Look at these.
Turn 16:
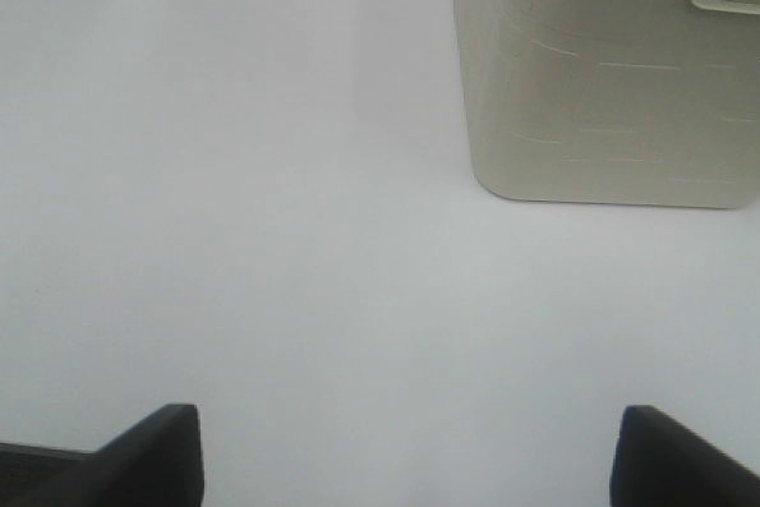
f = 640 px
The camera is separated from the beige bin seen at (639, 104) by 14 inches.
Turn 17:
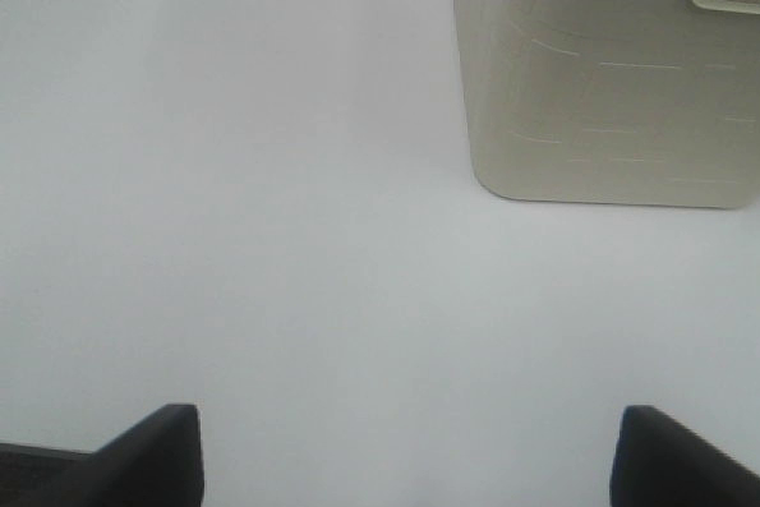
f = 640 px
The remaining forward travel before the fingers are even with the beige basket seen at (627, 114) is 11 inches.
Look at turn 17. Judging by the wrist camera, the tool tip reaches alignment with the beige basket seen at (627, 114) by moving up.
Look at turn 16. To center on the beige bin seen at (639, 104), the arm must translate right.
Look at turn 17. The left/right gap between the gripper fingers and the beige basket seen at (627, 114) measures 5 inches to the right.
